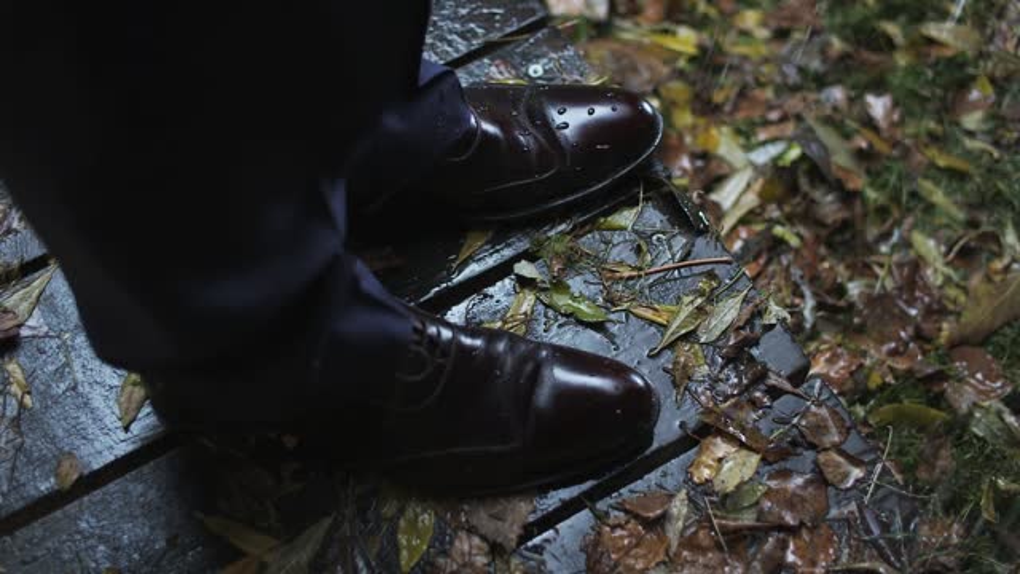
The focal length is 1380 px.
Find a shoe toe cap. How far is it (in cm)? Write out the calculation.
Position in the image: (590, 405)
Edge pixels: (533, 402), (657, 408)
Apparent size = sqrt((657 - 533)^2 + (408 - 402)^2) = 124 px
Real size: about 8.9 cm
Distance from the camera = focal length * real size / apparent size = 1380 * 8.9 / 124 = 99.0 cm
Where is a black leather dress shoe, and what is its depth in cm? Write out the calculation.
Position in the image: (499, 413)
Edge pixels: (327, 439), (655, 407)
Apparent size = sqrt((655 - 327)^2 + (439 - 407)^2) = 330 px
Real size: about 23.3 cm
Distance from the camera = focal length * real size / apparent size = 1380 * 23.3 / 330 = 97.4 cm
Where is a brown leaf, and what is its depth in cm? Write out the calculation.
Position in the image: (241, 536)
Edge pixels: (200, 517), (273, 549)
Apparent size = sqrt((273 - 200)^2 + (549 - 517)^2) = 80 px
Real size: about 5.7 cm
Distance from the camera = focal length * real size / apparent size = 1380 * 5.7 / 80 = 98.3 cm
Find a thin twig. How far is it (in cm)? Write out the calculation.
Position in the image: (671, 267)
Edge pixels: (611, 278), (732, 259)
Apparent size = sqrt((732 - 611)^2 + (278 - 259)^2) = 122 px
Real size: about 9.8 cm
Distance from the camera = focal length * real size / apparent size = 1380 * 9.8 / 122 = 110.9 cm
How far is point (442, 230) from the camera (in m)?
1.107
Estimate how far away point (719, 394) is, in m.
1.049
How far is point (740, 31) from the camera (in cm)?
151.0
